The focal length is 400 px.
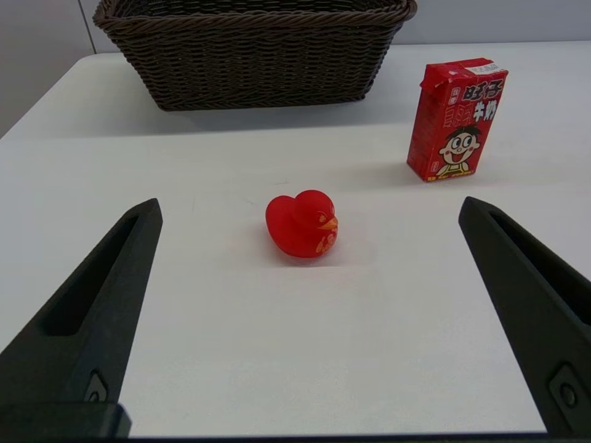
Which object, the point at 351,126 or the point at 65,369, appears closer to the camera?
the point at 65,369

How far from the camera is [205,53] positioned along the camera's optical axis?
0.36 meters

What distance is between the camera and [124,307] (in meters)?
0.09

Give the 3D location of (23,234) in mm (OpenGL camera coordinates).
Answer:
(-197, -10, -279)

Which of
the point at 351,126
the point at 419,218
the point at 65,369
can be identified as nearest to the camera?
the point at 65,369

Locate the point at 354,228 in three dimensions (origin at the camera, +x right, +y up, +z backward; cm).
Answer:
(4.2, -0.5, -28.3)

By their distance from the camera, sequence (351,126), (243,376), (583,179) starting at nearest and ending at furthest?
(243,376), (583,179), (351,126)

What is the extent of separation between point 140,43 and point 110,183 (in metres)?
0.13

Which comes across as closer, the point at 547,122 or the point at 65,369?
the point at 65,369

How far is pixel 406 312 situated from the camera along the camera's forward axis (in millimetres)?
229

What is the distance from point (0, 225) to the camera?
11.27 inches

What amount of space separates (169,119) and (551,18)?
553 millimetres

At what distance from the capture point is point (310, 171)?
339mm

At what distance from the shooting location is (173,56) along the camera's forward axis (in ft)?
1.20

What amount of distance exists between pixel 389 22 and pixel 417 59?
0.22 metres

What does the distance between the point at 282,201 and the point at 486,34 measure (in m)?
0.50

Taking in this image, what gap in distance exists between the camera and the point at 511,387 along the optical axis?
194 mm

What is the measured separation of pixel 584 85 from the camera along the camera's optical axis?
47.5 centimetres

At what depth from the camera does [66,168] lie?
1.128 ft

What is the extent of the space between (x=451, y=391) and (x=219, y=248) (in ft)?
0.53

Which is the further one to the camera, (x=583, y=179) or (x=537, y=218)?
(x=583, y=179)

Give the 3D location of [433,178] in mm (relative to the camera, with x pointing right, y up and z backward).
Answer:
(111, 34, -324)

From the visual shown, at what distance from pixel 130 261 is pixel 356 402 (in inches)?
5.57
